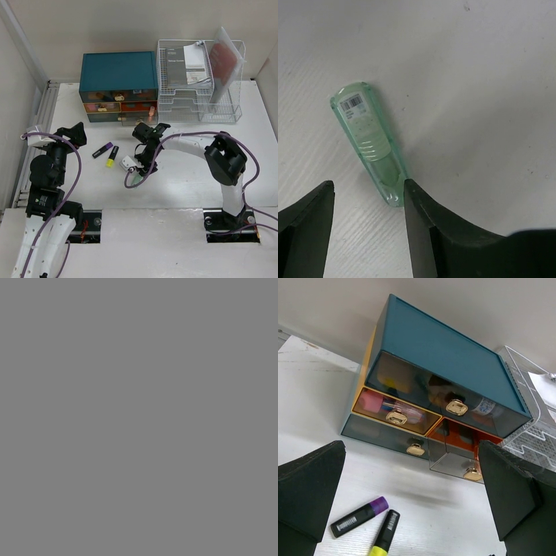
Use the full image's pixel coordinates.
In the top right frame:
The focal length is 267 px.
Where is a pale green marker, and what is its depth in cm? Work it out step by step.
Location: (367, 133)
Opposite edges: (358, 155), (392, 136)
Apparent span = sqrt((392 - 358)^2 + (155 - 136)^2) = 39 px
True span: about 2.4 cm
Distance = focal length * true span / apparent span = 267 * 2.4 / 39 = 16.4 cm
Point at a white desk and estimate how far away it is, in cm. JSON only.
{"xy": [484, 90], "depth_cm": 16.6}
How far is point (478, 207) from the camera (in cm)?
18.2
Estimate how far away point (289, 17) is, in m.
0.162
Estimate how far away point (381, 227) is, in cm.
18.8
